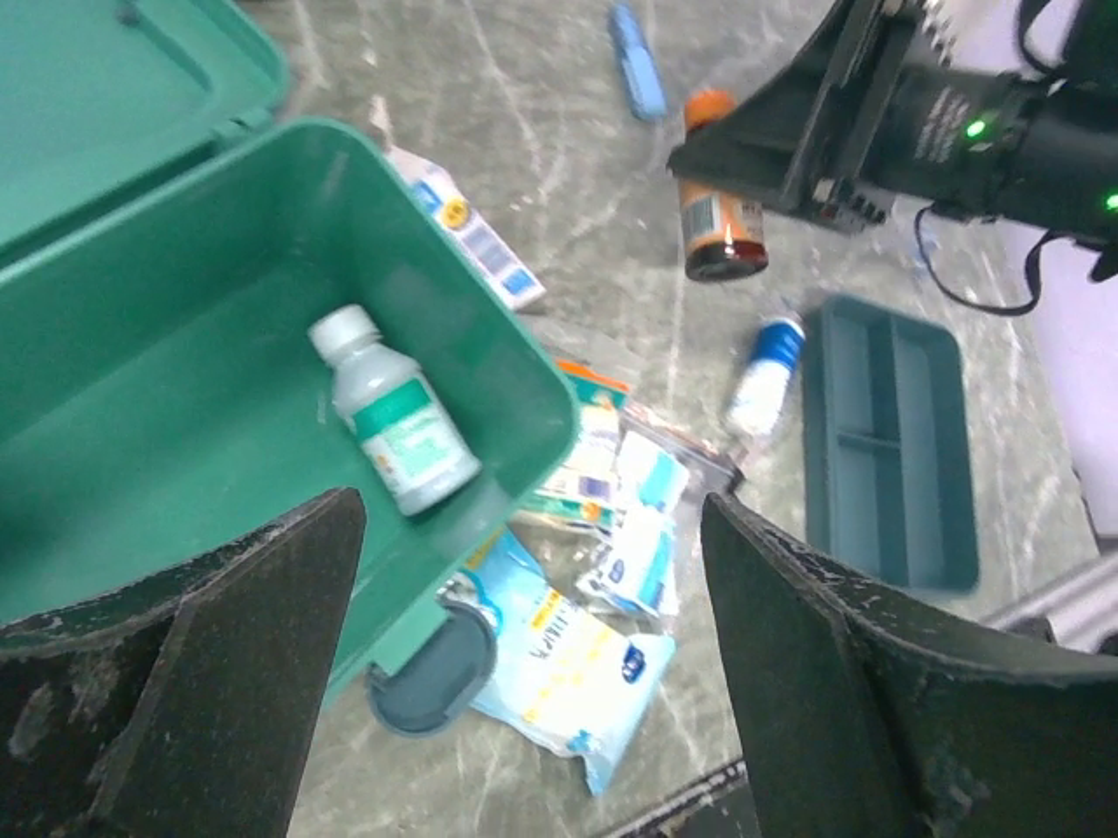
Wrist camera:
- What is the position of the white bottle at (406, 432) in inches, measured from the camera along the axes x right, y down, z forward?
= -2.7, 0.2, 12.3
